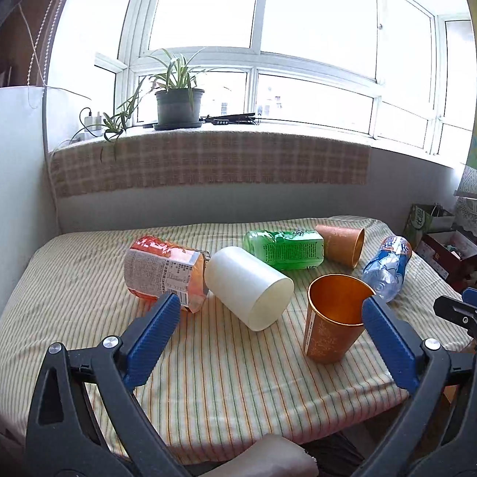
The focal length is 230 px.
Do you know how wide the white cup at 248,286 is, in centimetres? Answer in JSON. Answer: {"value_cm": 6.8}
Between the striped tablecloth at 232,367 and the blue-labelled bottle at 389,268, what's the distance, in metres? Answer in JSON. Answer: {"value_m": 0.237}
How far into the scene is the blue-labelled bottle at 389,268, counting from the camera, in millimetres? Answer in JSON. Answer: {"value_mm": 278}
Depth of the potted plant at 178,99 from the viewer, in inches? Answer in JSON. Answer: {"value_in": 19.5}
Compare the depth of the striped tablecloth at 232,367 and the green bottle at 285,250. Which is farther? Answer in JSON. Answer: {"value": "green bottle"}
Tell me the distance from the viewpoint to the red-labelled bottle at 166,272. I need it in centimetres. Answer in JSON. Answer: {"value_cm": 23.1}
